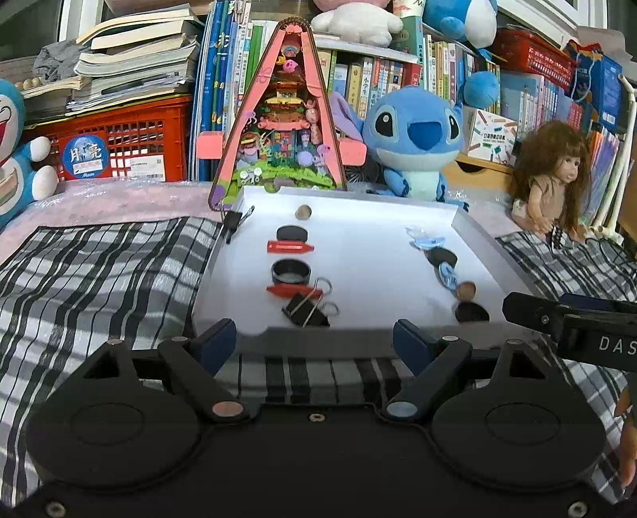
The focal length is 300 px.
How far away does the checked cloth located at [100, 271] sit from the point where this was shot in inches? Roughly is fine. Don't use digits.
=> nine inches
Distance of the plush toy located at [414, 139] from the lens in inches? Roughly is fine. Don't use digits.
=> fourteen inches
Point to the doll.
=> [551, 179]
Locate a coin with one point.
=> [303, 212]
